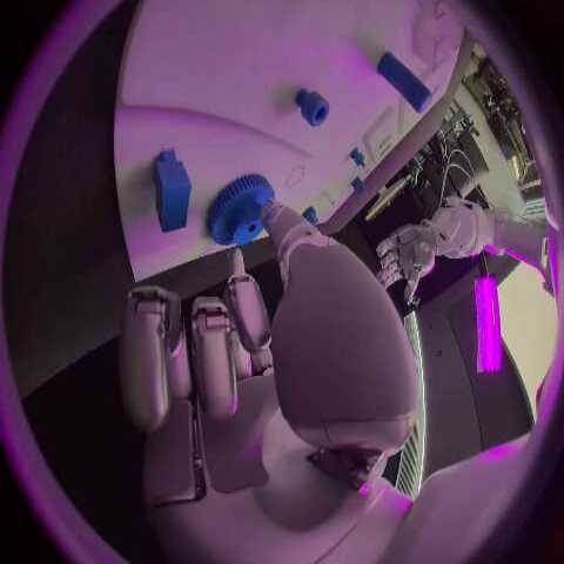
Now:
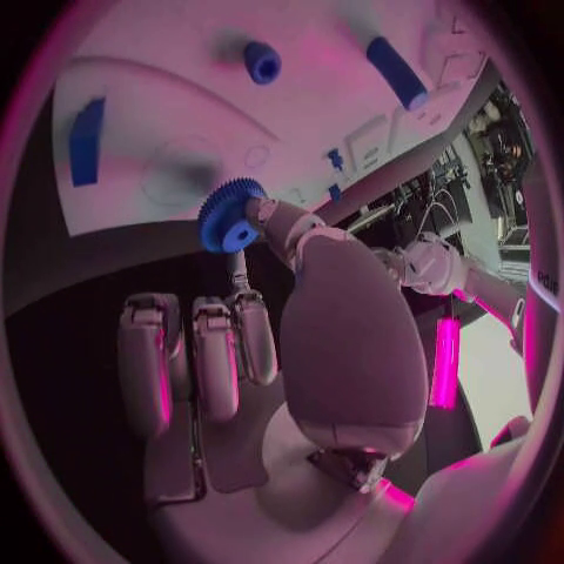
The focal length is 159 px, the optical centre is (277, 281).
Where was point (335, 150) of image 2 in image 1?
[355, 149]
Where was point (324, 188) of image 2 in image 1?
[348, 184]
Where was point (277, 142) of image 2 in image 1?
[311, 159]
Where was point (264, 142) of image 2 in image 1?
[301, 162]
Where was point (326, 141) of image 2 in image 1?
[347, 144]
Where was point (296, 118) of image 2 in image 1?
[325, 134]
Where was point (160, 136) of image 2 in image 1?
[221, 177]
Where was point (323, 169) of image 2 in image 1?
[346, 169]
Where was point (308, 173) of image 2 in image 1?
[335, 176]
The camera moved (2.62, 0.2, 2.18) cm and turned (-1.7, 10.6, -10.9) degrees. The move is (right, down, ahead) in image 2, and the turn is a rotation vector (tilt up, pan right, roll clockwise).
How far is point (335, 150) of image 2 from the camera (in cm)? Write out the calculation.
Match in image 1: (355, 149)
Lens distortion: too large to triangulate
Depth by eye ≈ 16.2 cm
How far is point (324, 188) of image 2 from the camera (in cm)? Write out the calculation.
Match in image 1: (348, 184)
Lens distortion: too large to triangulate
Depth by eye ≈ 26.5 cm
